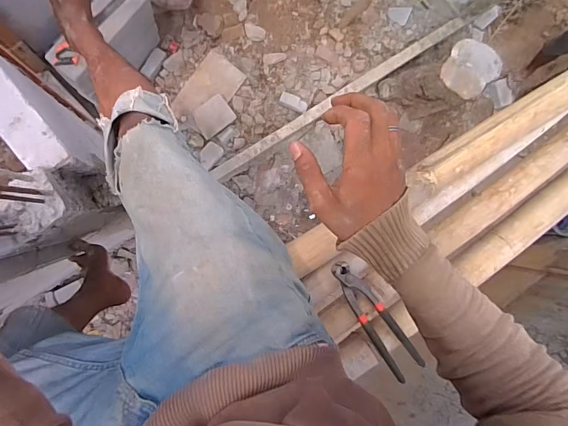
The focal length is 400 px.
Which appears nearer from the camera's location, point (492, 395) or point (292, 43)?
point (492, 395)

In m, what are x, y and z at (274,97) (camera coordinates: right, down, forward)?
(-0.067, -0.754, 2.579)

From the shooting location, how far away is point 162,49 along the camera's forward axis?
2.400 metres

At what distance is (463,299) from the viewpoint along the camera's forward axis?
0.379 metres

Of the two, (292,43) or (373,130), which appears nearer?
(373,130)

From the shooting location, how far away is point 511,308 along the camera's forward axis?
7.987 feet

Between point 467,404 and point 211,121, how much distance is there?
2284mm

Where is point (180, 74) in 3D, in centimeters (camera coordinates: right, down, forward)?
(-66.2, -87.4, 245.4)

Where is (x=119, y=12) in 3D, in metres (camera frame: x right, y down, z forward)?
(-0.838, -1.020, 1.952)

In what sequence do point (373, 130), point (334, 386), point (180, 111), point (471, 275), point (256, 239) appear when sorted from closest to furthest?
point (373, 130)
point (334, 386)
point (256, 239)
point (471, 275)
point (180, 111)

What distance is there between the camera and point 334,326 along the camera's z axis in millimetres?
630

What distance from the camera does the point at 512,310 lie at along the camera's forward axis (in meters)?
2.380

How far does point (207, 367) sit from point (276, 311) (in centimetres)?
10.8

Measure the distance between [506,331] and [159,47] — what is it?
251.6 centimetres

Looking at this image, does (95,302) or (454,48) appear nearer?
(95,302)

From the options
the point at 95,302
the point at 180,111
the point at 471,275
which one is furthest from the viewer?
the point at 180,111

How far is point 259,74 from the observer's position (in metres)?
2.543

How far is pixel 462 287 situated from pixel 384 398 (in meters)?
2.192

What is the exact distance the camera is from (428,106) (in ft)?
8.471

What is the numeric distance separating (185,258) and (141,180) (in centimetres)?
12.7

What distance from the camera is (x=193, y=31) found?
2.445 meters

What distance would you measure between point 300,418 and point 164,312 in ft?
0.653

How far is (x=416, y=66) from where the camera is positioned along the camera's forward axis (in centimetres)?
256.7
